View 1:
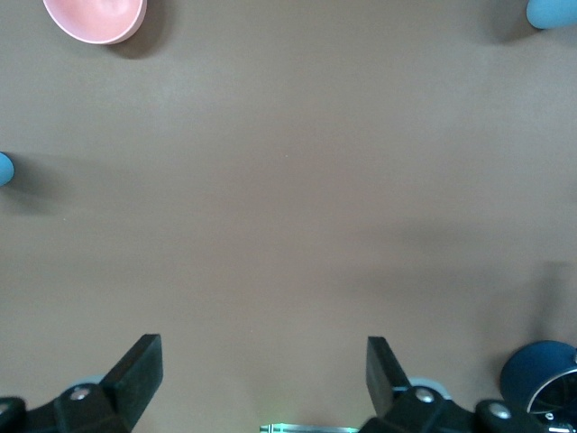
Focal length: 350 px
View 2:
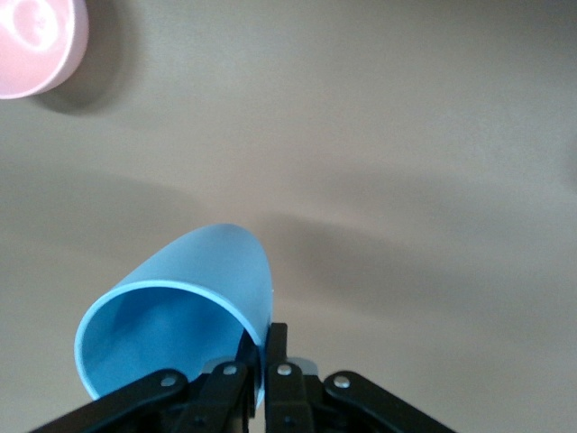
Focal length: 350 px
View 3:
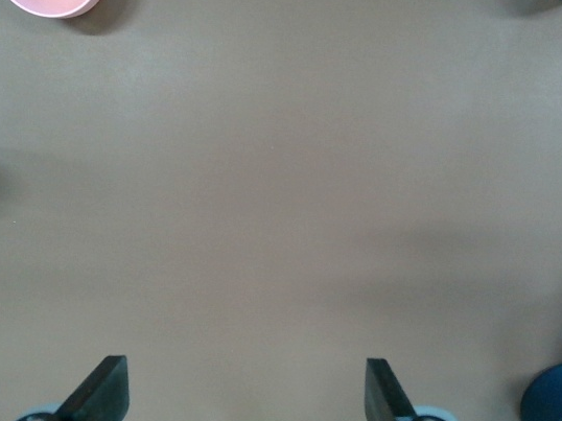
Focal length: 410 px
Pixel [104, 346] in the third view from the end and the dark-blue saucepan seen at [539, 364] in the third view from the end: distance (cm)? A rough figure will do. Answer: 76 centimeters
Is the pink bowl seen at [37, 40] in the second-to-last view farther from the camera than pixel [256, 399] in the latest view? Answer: No
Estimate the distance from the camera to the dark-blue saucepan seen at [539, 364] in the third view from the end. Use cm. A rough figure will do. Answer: 58 centimeters
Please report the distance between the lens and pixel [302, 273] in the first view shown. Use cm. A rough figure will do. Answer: 60 centimeters
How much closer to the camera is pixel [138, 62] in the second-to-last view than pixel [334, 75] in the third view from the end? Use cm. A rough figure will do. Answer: 21 centimeters
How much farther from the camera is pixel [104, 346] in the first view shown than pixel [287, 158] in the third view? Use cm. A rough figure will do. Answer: 9 centimeters
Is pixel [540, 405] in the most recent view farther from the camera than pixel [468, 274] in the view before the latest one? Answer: Yes
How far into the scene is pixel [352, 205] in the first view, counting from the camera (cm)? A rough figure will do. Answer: 57 centimeters
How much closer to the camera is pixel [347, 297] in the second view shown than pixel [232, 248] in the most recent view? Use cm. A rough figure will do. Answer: 20 centimeters
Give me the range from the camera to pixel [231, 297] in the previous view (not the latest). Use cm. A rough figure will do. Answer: 14 centimeters
